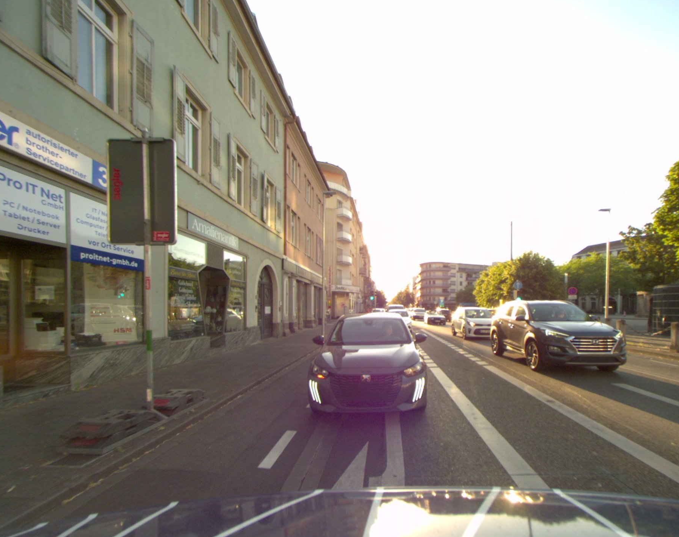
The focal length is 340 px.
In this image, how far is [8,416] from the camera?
4946mm

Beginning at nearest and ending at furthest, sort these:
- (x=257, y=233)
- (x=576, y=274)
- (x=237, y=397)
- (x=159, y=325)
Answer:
(x=237, y=397) < (x=159, y=325) < (x=257, y=233) < (x=576, y=274)

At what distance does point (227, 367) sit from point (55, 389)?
143 inches

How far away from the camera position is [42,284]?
7922mm

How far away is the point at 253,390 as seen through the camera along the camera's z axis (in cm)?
648

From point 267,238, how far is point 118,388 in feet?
31.4

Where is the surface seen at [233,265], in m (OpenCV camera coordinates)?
(-3.76, -0.04, 13.21)

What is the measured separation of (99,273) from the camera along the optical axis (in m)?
6.75

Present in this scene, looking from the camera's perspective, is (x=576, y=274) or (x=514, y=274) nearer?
(x=514, y=274)

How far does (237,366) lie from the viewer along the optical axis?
362 inches

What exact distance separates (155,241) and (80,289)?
4162 millimetres

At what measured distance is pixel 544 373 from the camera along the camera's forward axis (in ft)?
24.3

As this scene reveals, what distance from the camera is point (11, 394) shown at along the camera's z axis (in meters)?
5.79

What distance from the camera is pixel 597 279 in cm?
6479

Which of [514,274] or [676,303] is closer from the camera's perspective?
[676,303]

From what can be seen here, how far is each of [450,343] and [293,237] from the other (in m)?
10.6

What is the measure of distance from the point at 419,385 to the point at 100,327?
649cm

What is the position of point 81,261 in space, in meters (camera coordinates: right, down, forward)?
(-4.26, -0.07, 6.42)

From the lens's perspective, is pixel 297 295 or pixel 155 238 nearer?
pixel 155 238

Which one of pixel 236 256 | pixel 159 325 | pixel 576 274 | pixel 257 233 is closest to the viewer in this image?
pixel 159 325

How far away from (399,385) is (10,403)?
5.64 metres

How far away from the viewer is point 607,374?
6756mm

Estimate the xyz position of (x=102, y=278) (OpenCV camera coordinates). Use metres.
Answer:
(-4.66, 0.25, 7.54)
